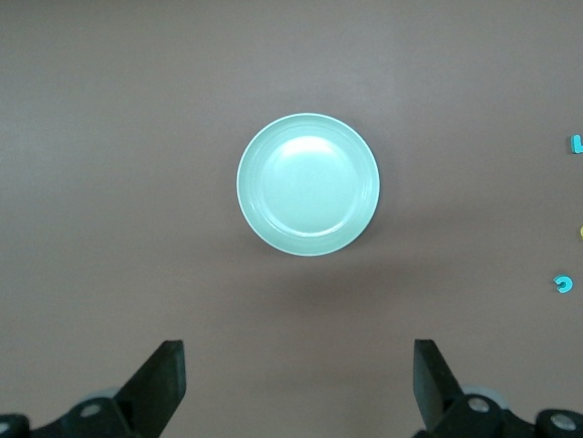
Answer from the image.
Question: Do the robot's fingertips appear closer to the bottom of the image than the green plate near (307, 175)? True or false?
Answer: True.

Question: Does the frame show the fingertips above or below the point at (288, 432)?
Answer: In the frame, the fingertips are above the point at (288, 432).

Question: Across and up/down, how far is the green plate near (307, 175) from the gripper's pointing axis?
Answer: You'd move 15 millimetres left and 63 millimetres up.

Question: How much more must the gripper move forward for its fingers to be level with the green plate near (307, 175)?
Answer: Still 391 millimetres.

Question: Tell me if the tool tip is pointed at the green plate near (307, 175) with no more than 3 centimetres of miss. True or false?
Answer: False

